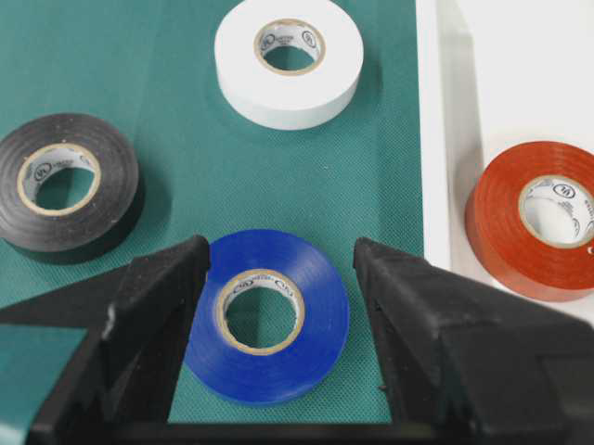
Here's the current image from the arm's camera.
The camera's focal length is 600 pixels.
I need to know: is point (x=345, y=147) nearer the camera than point (x=254, y=414) is? (yes/no) no
Point (x=272, y=143) — depth? Roughly is fine. Use a full sentence. From where the picture was taken, point (x=272, y=143) is about 304 mm away.
Depth of point (x=260, y=103) from the viewer? Roughly is fine. Use a full sentence. Relative to the camera, point (x=260, y=103) sits at a depth of 291 mm.
